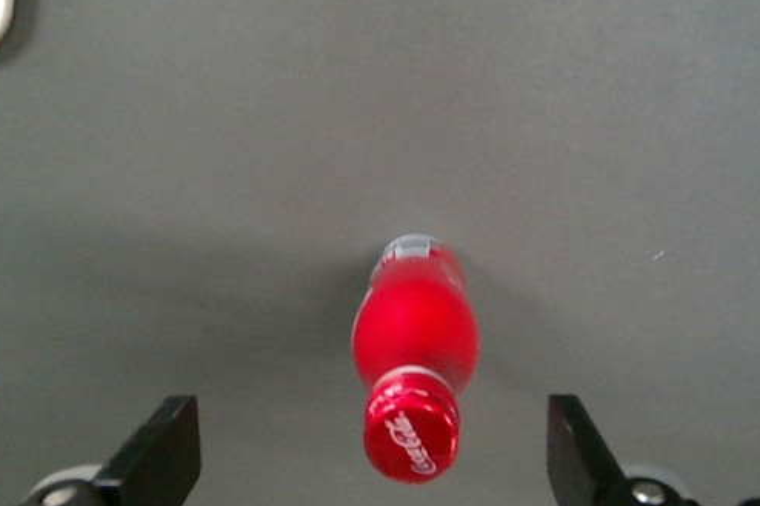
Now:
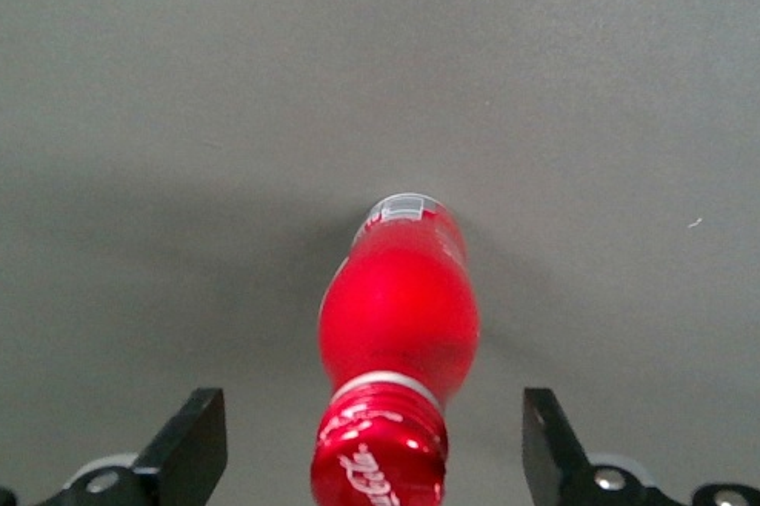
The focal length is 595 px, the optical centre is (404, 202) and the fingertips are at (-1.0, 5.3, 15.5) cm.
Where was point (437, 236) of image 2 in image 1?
[443, 269]
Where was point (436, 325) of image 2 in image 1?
[446, 336]
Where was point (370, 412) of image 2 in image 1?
[405, 390]
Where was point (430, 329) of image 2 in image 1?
[442, 340]
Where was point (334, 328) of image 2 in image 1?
[366, 339]
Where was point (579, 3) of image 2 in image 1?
[554, 75]
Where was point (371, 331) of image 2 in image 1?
[395, 342]
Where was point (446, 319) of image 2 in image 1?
[454, 332]
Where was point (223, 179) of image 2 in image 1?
[254, 226]
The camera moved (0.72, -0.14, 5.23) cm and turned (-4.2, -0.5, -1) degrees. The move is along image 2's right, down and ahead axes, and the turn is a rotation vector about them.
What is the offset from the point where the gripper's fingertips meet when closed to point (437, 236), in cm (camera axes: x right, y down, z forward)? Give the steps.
Match in image 1: (443, 269)
Lens distortion: small, but the parallax is too slight for a reliable depth
Depth ≈ 23.2 cm
Right of the camera = (x - centre x) × depth / focal length = (437 - 404) × 23.2 / 595 = 1.3 cm
Down from the camera = (y - centre y) × depth / focal length = (236 - 202) × 23.2 / 595 = 1.3 cm
From the fingertips = (right, down, depth) - fingertips = (1.3, 1.3, 23.2) - (-1.0, 5.3, 15.5) = (2.3, -4.0, 7.7) cm
Between the fingers? no
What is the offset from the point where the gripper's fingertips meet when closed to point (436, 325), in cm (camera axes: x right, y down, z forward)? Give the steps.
Match in image 1: (446, 336)
Lens distortion: small
Corrected for the turn = (446, 336) rotated by (4.2, 0.5, 1) degrees = (449, 292)
Shift in y = 292 - 325 = -33 px
Pixels from centre = 292 - 202 = 90 px
Depth = (focal length × move down - pixels from centre × move ahead) / shift = (595 × (-0.14) - 90 × 5.23) / (-33) = (-83.3 - 470.7) / (-33) = -554 / (-33) = 16.8 cm
Right of the camera = (x - centre x) × depth / focal length = (436 - 404) × 16.8 / 595 = 0.9 cm
Down from the camera = (y - centre y) × depth / focal length = (325 - 202) × 16.8 / 595 = 3.5 cm
From the fingertips = (right, down, depth) - fingertips = (0.9, 3.5, 16.8) - (-1.0, 5.3, 15.5) = (1.9, -1.8, 1.3) cm
Between the fingers? no
